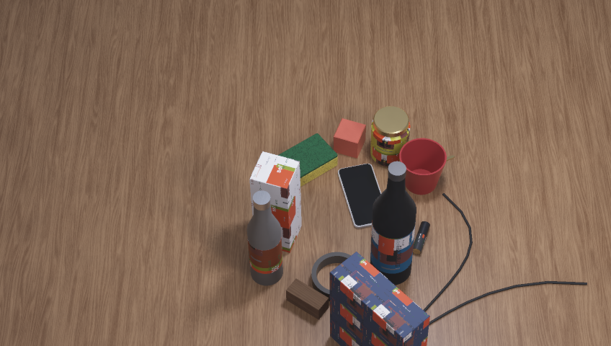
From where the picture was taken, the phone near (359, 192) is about 251 cm away.
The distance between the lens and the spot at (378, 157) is 254 cm.
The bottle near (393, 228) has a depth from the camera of 225 cm.
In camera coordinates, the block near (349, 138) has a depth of 254 cm.
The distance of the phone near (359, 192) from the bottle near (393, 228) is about 27 cm.
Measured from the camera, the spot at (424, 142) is 250 cm away.
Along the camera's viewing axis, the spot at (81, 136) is 262 cm out.
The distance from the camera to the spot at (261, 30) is 278 cm.
